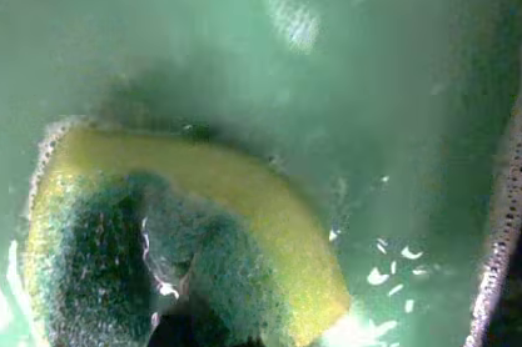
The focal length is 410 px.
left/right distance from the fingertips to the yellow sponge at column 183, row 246 0.2 inches left.
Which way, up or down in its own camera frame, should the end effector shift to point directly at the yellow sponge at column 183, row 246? Up.
